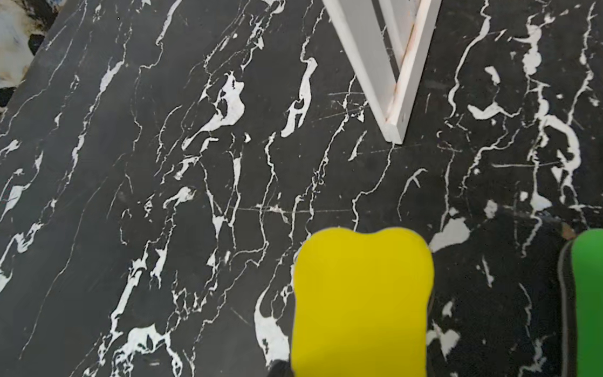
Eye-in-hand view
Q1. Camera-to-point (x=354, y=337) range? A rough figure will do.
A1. About 4 inches.

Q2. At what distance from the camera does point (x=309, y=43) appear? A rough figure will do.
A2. About 10 inches.

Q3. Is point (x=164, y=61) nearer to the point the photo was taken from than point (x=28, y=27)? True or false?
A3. True.

